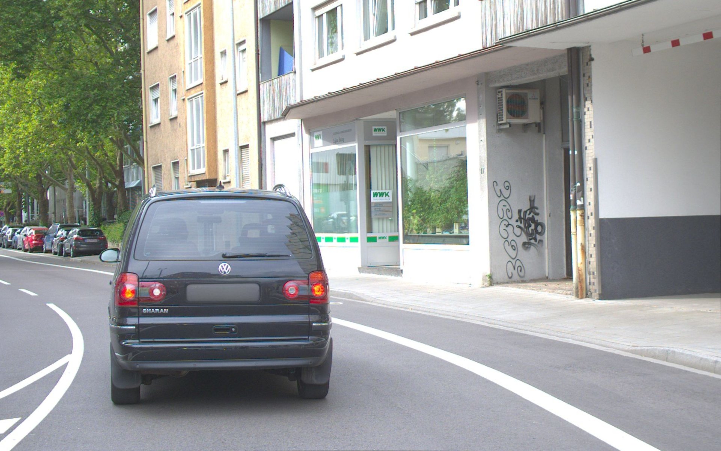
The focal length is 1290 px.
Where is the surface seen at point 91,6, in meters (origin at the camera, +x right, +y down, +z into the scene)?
(-10.54, -8.43, 50.86)

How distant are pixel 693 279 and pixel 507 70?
4664 millimetres

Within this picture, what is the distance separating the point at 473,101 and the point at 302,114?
23.7ft

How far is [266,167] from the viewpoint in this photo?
35.9 meters

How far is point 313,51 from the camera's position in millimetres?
31955

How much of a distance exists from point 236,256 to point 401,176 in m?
21.5

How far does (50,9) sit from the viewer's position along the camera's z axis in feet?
181

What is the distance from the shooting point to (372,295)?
2312 centimetres

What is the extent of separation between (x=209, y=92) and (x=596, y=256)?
914 inches

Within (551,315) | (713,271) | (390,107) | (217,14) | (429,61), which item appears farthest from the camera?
(217,14)

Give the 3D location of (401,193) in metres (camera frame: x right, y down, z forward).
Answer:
(1.04, -0.66, 30.69)

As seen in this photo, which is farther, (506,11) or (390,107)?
(390,107)

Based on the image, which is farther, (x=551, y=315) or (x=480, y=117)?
(x=480, y=117)

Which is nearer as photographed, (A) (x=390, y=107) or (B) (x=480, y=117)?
(B) (x=480, y=117)

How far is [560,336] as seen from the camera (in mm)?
15819

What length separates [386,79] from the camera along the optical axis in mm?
27424

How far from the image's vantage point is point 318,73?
1249 inches

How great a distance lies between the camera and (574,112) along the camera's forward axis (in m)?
22.8

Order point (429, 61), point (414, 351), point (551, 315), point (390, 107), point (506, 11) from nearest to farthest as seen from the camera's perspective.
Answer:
point (414, 351), point (551, 315), point (506, 11), point (429, 61), point (390, 107)

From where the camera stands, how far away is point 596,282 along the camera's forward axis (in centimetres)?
1934

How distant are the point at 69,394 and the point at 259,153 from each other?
25874 mm

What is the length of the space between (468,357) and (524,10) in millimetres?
9031

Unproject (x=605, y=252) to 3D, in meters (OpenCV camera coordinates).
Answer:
(3.68, 0.46, 19.11)
